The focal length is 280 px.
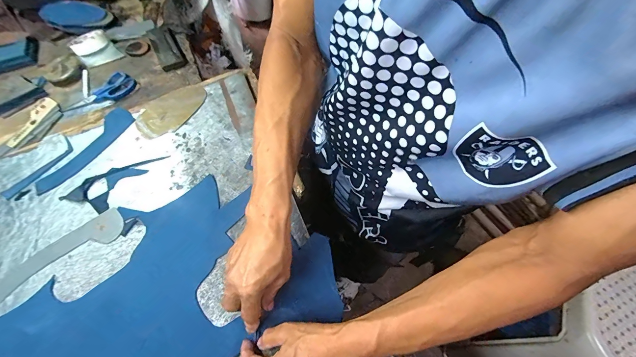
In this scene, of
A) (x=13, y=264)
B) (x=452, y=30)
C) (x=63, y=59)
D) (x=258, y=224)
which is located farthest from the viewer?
(x=63, y=59)

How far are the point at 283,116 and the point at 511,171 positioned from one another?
0.236m

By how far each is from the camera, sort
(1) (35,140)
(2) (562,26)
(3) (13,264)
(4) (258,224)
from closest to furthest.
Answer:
1. (2) (562,26)
2. (4) (258,224)
3. (3) (13,264)
4. (1) (35,140)

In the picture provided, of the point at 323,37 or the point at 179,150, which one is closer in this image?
the point at 323,37

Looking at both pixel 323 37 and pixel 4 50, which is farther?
pixel 4 50

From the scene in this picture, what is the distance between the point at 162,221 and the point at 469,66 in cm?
47.0

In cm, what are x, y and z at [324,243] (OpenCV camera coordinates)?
(1.0, 10.2, 43.6)

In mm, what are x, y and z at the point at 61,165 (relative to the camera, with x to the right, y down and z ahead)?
(-475, -23, 516)

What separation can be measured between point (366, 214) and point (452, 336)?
255mm

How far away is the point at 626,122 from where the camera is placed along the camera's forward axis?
0.515 ft

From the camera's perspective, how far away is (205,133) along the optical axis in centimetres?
52.5

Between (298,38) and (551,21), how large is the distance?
0.246 meters

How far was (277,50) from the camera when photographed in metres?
0.329

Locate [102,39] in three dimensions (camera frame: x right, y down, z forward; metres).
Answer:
(-0.534, -0.344, 0.692)

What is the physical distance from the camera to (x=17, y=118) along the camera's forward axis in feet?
1.969

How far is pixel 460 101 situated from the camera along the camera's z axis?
0.213m

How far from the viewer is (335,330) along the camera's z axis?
30.9 centimetres

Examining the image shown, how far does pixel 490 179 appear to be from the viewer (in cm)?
24.0

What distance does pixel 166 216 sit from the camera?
1.510 ft

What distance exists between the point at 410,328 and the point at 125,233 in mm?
444

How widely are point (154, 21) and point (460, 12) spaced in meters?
0.849

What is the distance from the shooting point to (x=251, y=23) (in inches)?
76.97

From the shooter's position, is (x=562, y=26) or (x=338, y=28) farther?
(x=338, y=28)
